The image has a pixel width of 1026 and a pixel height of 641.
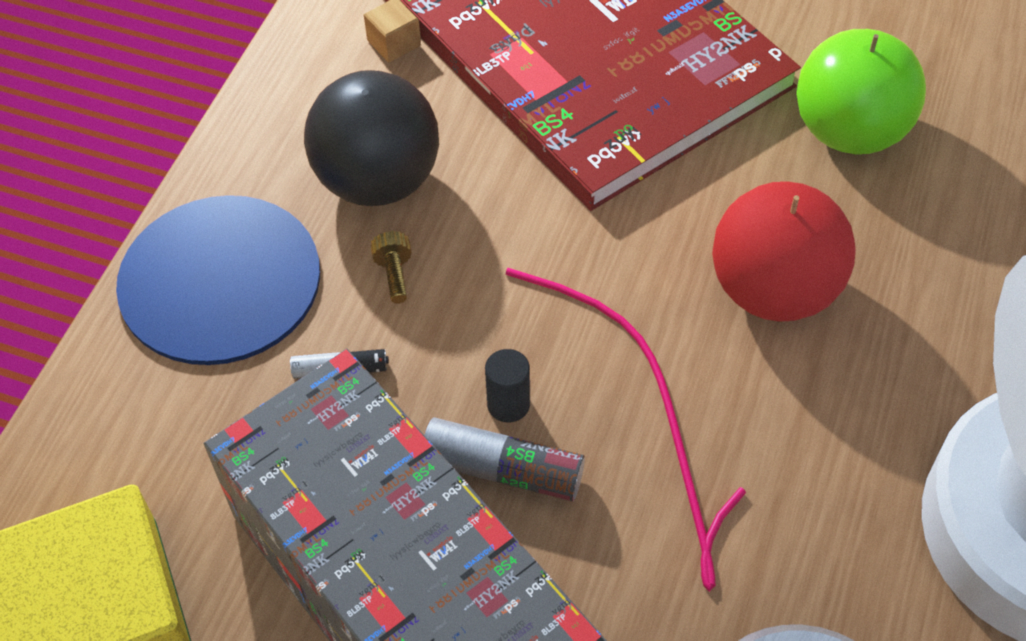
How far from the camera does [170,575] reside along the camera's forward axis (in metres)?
0.60

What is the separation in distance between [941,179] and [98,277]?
966 millimetres

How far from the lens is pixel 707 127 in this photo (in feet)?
2.40

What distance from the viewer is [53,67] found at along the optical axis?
5.267 feet

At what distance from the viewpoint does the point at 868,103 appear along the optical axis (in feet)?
2.25

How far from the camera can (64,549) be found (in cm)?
57.7

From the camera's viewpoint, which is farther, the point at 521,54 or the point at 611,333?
the point at 521,54

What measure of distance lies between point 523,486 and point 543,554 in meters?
0.03

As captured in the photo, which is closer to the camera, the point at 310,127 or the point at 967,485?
the point at 967,485

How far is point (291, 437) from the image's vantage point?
0.56m

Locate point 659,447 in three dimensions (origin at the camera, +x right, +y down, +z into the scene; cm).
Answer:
(6.6, 5.7, 63.9)

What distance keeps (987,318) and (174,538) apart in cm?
39.1

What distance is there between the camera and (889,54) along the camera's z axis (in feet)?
2.27

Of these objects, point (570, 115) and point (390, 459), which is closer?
point (390, 459)

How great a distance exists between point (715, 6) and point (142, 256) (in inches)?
13.12

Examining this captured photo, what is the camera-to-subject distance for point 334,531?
54.2cm

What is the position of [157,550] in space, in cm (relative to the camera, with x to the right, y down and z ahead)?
(-14.6, 9.4, 58.2)
